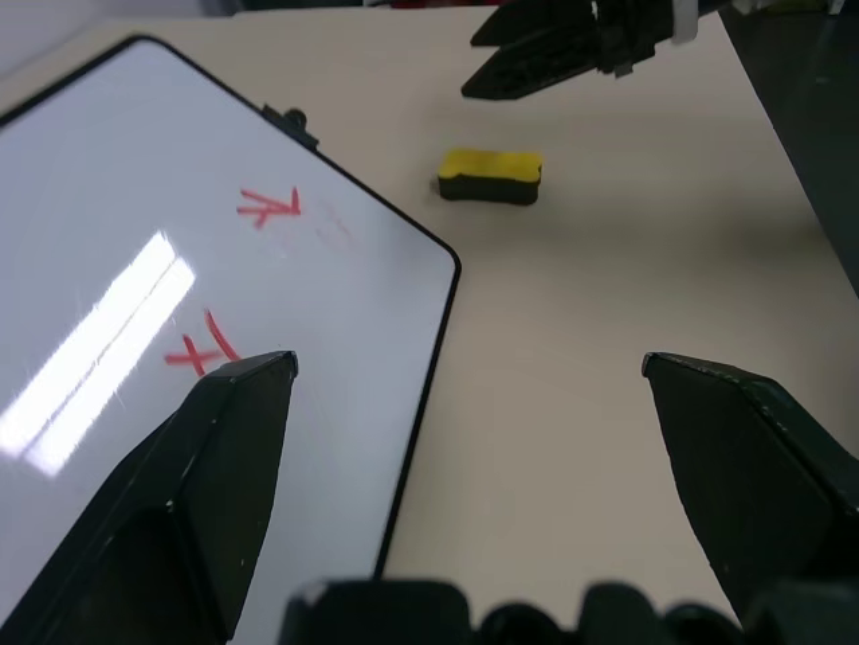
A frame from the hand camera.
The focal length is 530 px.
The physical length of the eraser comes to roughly 6.5 cm.
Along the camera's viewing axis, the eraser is 33.9 cm out.
